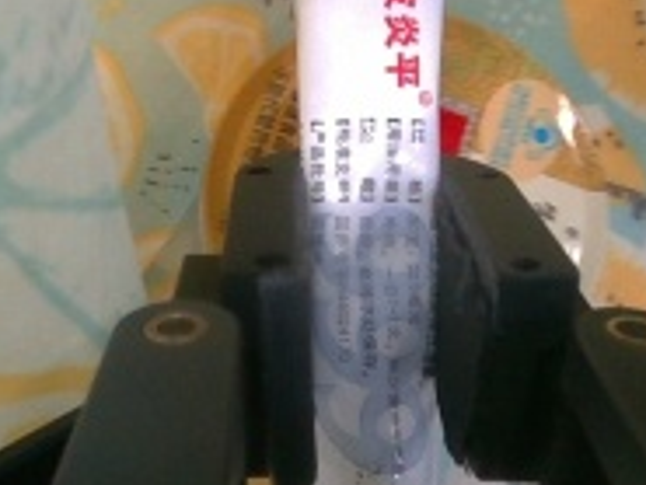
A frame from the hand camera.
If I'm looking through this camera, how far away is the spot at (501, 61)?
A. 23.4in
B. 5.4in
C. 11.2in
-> B.
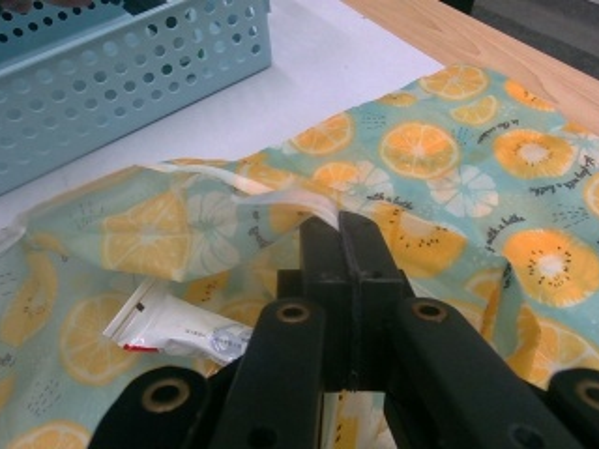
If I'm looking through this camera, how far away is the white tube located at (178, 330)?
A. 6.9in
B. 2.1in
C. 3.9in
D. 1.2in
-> A.
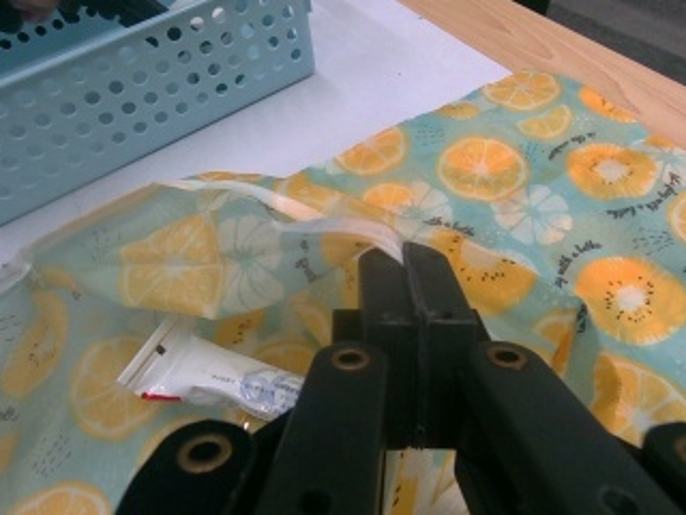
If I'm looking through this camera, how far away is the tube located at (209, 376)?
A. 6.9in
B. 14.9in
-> A.
